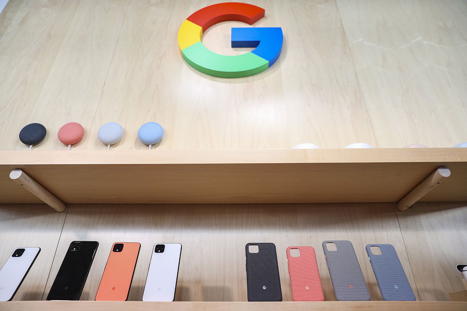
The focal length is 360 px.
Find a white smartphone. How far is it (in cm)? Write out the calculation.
Position in the image: (163, 272)
Opposite edges: (156, 300), (170, 243)
Span in the image = √((170 − 156)² + (300 − 243)²) = 59 px
Real span ≈ 14.5 cm
Depth = focal length × real span ÷ span in the image = 360 × 14.5 ÷ 59 = 88.5 cm
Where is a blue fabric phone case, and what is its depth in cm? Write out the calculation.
Position in the image: (390, 274)
Opposite edges: (375, 244), (403, 300)
Span in the image = √((403 − 375)² + (300 − 244)²) = 63 px
Real span ≈ 15.5 cm
Depth = focal length × real span ÷ span in the image = 360 × 15.5 ÷ 63 = 88.6 cm
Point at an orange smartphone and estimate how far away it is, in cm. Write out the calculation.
Position in the image: (118, 272)
Opposite edges: (108, 300), (130, 242)
Span in the image = √((130 − 108)² + (300 − 242)²) = 62 px
Real span ≈ 15.4 cm
Depth = focal length × real span ÷ span in the image = 360 × 15.4 ÷ 62 = 89.4 cm
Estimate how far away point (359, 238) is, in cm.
108.8
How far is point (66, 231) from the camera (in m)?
1.104
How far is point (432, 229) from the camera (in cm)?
109.8
